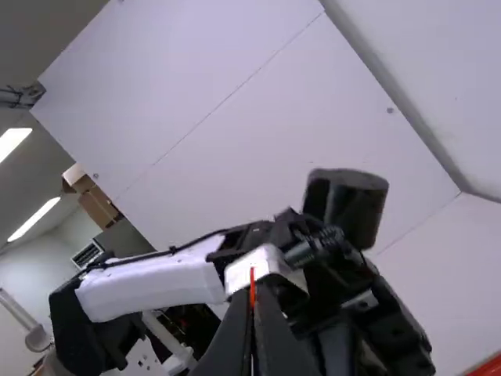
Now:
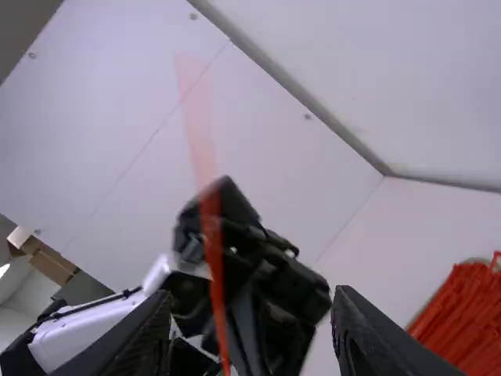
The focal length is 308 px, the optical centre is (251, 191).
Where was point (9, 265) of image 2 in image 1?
[59, 198]
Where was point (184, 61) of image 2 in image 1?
[270, 27]
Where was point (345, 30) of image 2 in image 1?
[482, 13]
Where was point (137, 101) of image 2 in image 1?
[214, 62]
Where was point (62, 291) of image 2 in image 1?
[102, 234]
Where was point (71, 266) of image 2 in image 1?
[113, 212]
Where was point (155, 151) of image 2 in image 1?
[222, 117]
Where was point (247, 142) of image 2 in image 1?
[319, 125]
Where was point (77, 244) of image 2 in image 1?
[130, 195]
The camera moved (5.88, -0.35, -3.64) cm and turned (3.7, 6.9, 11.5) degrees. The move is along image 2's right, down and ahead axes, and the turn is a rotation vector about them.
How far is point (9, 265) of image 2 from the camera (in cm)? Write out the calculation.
Match in image 1: (59, 198)
Lens distortion: small
Corrected for the turn = (59, 198) rotated by (-3.7, -6.9, -11.5) degrees = (9, 265)
Parallax in x = 9 - 9 = 0 px, too small to triangulate
Depth ≈ 419.8 cm
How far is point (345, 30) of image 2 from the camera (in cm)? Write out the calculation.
Match in image 1: (482, 13)
Lens distortion: small
Corrected for the turn = (482, 13) rotated by (-3.7, -6.9, -11.5) degrees = (389, 15)
Parallax in x = 389 - 345 = 44 px
Pixels from centre = 389 - 251 = 138 px
Depth = (focal length × move right - pixels from centre × move ahead) / parallax = (308 × 5.88 - 138 × (-3.64)) / 44 = (1811.04 - (-502.32)) / 44 = 2313.36 / 44 = 52.6 cm
